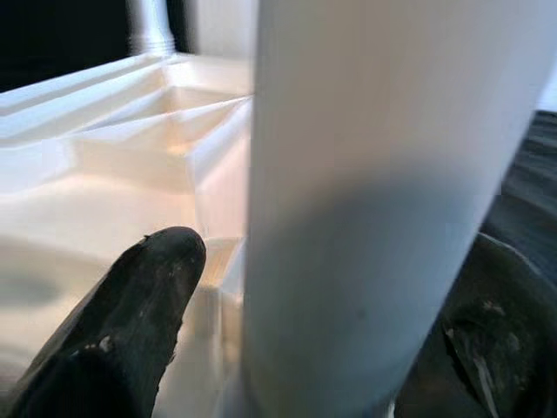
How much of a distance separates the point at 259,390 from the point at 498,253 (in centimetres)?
5.7

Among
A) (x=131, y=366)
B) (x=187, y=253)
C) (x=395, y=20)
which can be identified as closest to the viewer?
(x=395, y=20)

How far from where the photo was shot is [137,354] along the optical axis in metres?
0.062

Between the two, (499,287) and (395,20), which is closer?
(395,20)

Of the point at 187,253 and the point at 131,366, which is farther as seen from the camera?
the point at 187,253

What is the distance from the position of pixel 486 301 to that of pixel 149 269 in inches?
2.63

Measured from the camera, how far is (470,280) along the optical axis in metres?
0.072

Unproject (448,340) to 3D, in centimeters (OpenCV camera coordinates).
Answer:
(3.6, 2.9, 7.4)

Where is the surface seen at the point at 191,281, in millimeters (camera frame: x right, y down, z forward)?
(-21, 18, 85)

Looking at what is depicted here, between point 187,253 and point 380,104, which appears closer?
point 380,104

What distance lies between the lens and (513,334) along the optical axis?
0.062 meters

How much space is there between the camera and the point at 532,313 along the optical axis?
60mm

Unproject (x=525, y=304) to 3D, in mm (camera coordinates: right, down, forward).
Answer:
(43, 17, 62)

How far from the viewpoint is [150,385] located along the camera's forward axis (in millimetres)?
65

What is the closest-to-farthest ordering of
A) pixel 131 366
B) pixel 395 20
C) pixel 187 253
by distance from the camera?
pixel 395 20 → pixel 131 366 → pixel 187 253

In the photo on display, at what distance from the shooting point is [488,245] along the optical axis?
2.84 inches

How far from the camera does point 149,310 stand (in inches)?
2.61

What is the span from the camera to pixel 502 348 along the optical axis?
0.211ft

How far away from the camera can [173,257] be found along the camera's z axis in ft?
0.254

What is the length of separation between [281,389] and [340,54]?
0.201 feet

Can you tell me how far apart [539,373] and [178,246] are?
0.236 ft

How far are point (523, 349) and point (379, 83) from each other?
0.052 meters
